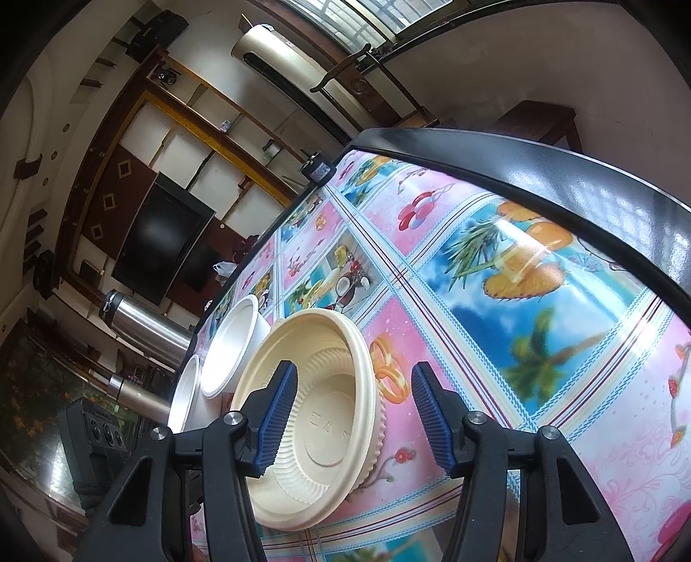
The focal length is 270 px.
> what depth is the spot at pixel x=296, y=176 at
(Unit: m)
about 2.12 meters
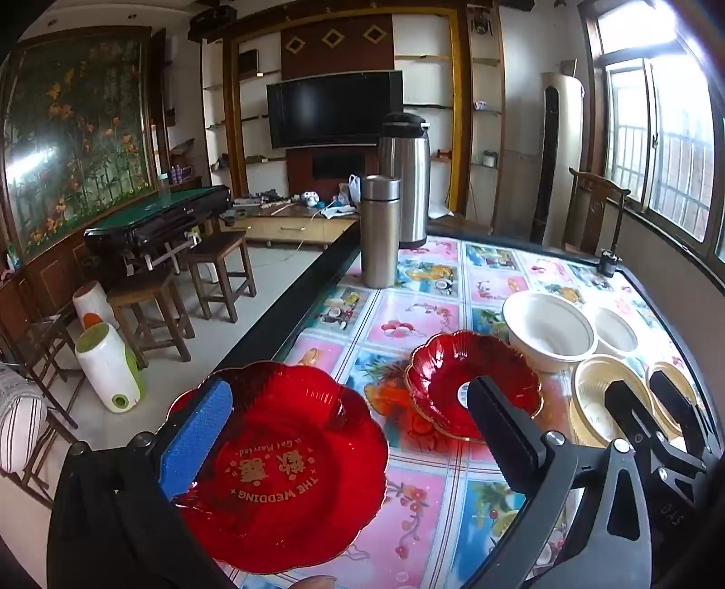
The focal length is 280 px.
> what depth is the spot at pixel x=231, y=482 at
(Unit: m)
about 0.20 meters
